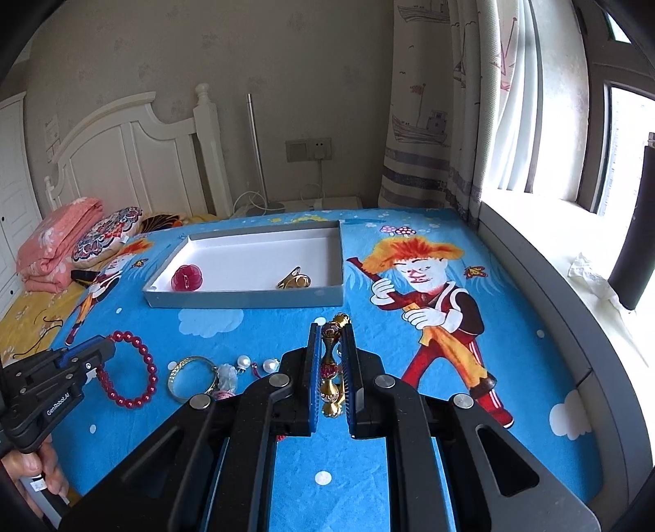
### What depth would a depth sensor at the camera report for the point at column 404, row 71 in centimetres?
50.5cm

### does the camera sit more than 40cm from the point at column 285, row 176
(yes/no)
Yes

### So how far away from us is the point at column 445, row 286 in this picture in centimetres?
31.3cm

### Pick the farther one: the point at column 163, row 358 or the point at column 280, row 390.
The point at column 163, row 358

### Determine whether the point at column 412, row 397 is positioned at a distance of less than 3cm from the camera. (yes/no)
No

